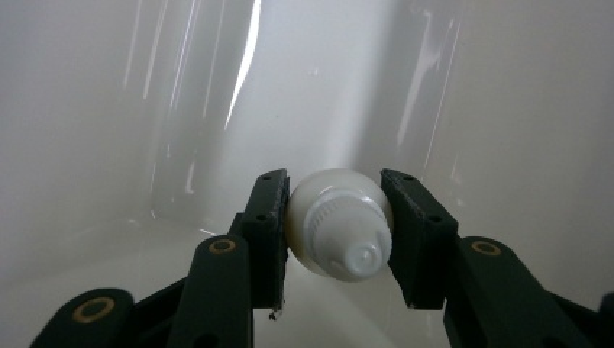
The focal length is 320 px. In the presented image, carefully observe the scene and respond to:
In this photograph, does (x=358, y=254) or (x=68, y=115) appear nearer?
(x=358, y=254)

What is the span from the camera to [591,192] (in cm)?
18.5

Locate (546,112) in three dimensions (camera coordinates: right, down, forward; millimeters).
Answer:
(141, -37, 184)

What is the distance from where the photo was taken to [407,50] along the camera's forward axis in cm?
18.2

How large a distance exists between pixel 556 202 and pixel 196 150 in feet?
0.708

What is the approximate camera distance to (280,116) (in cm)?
18.3

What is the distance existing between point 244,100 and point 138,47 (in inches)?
2.71

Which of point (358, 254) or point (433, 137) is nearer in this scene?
point (358, 254)

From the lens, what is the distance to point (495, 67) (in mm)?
183

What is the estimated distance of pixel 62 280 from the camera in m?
0.191

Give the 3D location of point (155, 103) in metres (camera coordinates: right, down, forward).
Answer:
(-0.089, -0.041, 0.183)

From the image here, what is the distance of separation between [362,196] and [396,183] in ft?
0.047

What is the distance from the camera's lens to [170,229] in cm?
18.7

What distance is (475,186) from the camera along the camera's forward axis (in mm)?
185

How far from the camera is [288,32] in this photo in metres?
0.181

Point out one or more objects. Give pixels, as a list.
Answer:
- ribbed screw cap (338,234)

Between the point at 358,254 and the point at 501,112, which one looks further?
the point at 501,112

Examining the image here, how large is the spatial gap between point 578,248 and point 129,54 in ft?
0.947
